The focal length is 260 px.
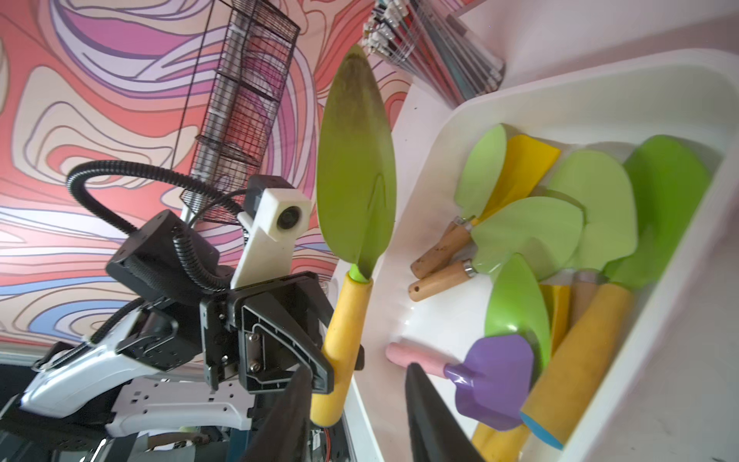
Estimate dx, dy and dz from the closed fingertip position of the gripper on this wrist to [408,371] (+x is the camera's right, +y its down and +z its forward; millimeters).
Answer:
(17, -5, -5)

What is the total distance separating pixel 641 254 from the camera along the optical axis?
0.562ft

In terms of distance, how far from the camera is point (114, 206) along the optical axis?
555 mm

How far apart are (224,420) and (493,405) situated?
394 millimetres

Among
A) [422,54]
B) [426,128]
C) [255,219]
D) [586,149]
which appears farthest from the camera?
[426,128]

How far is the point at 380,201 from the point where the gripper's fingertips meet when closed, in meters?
0.084

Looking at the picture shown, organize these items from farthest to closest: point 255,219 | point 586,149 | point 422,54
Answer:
1. point 422,54
2. point 586,149
3. point 255,219

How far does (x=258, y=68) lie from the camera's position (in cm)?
53.2

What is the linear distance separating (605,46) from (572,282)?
22.5 cm

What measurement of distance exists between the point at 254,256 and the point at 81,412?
36.4 cm

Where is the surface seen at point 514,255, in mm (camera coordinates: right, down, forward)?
(147, 22, 245)

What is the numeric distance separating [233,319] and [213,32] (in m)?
0.557

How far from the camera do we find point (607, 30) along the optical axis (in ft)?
0.841

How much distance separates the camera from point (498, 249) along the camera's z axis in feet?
0.889

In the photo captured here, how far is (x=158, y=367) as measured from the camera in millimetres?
279

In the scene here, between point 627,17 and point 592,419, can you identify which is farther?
point 627,17

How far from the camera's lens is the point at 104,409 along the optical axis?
1.168ft

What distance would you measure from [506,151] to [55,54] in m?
0.736

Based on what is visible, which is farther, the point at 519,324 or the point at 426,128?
the point at 426,128

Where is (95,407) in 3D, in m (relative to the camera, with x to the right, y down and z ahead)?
(-0.355, 0.222, 0.348)

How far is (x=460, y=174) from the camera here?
0.348 metres

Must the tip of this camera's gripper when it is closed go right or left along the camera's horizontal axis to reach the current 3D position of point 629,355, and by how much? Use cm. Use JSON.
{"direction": "right", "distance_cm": 13.6}

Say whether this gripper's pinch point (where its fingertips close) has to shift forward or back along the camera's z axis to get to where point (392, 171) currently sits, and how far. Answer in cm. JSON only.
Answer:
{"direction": "forward", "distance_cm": 5.4}

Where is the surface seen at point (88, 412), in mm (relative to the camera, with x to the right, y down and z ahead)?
(-358, 225, 342)

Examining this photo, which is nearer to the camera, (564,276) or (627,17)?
(564,276)

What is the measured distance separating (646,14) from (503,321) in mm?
287

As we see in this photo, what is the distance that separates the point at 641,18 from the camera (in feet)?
0.765
